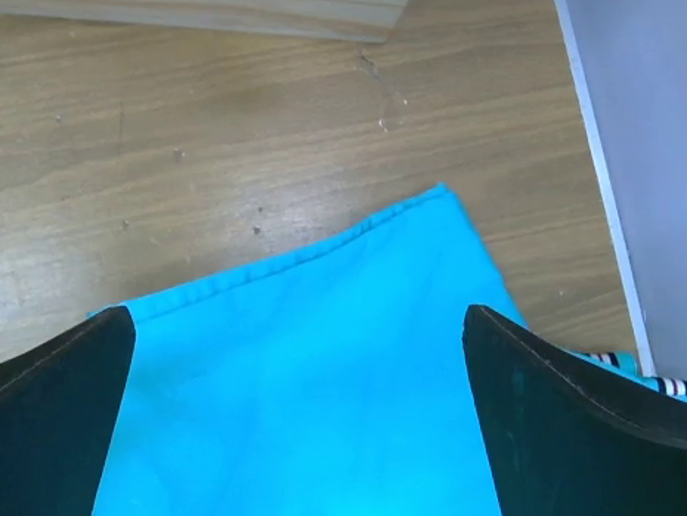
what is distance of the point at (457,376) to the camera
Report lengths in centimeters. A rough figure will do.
30
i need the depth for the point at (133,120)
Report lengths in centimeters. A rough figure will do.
31
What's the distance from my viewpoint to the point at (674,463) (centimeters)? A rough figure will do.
6
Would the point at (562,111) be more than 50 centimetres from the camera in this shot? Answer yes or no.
no
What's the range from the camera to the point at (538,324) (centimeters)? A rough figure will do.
34
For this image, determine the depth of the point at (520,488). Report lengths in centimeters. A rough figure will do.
11
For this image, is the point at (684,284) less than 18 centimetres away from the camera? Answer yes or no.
no
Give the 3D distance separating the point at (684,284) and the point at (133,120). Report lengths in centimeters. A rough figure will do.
33
